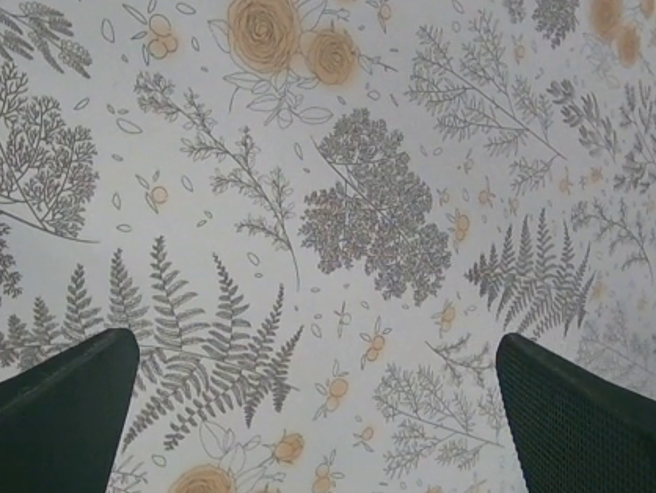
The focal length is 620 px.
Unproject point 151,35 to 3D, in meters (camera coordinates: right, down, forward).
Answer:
(-0.075, -0.089, 0.262)

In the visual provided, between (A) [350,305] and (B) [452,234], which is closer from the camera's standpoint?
(A) [350,305]

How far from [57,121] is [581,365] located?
1.449 feet

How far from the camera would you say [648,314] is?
567 millimetres

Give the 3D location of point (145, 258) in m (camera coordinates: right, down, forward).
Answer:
(-0.082, 0.005, 0.275)

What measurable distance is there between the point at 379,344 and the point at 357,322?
0.02 metres

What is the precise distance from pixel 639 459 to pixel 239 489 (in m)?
0.28

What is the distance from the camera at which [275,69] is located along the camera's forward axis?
299 millimetres

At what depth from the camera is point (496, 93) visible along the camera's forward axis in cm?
39.5

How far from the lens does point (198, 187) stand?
0.936 feet

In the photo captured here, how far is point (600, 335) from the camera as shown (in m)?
0.52

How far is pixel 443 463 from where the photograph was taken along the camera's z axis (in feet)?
1.39

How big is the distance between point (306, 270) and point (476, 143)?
14.4 centimetres

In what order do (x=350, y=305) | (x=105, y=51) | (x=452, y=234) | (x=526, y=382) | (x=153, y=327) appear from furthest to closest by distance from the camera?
(x=452, y=234) > (x=350, y=305) > (x=153, y=327) > (x=105, y=51) > (x=526, y=382)

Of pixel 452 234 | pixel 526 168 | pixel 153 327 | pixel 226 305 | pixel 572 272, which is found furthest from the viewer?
pixel 572 272

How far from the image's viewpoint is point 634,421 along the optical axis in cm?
8.8

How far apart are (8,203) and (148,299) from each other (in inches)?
2.83

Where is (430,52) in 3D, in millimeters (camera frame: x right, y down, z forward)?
(59, -111, 357)

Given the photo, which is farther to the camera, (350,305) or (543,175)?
(543,175)

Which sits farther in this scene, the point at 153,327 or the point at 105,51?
the point at 153,327

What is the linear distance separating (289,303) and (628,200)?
0.33m

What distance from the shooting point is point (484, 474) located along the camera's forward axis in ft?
1.50

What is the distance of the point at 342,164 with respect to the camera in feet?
1.09
